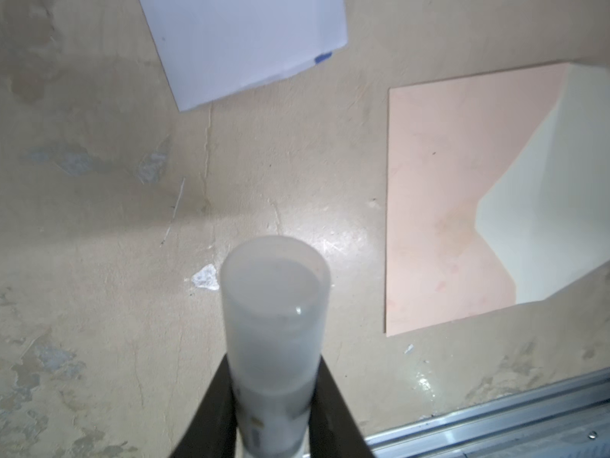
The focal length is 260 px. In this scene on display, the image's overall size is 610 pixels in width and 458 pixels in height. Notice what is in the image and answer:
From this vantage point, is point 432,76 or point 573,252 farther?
point 573,252

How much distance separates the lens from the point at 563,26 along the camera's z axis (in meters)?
0.17

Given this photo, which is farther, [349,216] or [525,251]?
[525,251]

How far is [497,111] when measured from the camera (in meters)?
0.17

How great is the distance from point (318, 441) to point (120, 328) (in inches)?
5.99

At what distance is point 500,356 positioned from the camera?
24.8 centimetres

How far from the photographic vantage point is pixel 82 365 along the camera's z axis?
15.4 cm

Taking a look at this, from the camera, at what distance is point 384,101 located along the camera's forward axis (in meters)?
0.15

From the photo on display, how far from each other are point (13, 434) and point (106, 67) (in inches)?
9.36

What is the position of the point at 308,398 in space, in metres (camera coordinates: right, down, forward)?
(0.000, 0.042, 0.071)

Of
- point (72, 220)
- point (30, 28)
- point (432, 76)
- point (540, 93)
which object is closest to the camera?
point (30, 28)

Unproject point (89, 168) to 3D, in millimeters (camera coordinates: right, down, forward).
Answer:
(-114, -30, 121)

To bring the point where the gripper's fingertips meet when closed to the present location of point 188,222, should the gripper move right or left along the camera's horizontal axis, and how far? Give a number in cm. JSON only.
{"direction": "left", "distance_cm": 5.6}

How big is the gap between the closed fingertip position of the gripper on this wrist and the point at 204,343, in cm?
9.9

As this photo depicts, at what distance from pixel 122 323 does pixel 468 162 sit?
9.53 inches

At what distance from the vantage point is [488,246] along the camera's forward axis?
8.05 inches

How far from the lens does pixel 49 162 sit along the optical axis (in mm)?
116

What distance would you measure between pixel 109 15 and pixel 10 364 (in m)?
0.20

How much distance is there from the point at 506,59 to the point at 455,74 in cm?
3.2

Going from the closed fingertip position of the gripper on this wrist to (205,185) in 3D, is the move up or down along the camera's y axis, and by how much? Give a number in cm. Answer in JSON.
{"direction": "up", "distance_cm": 7.1}

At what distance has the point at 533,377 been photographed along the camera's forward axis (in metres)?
0.27

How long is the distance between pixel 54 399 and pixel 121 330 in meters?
0.07

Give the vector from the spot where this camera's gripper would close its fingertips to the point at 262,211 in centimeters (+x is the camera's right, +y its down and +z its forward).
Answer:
(-1.4, -5.8, 5.8)

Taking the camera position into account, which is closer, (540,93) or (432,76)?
(432,76)

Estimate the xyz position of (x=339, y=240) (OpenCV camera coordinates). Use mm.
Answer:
(21, 7, 172)

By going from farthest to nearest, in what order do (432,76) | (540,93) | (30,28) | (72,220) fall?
(540,93) > (432,76) > (72,220) > (30,28)

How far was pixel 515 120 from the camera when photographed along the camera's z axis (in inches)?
6.95
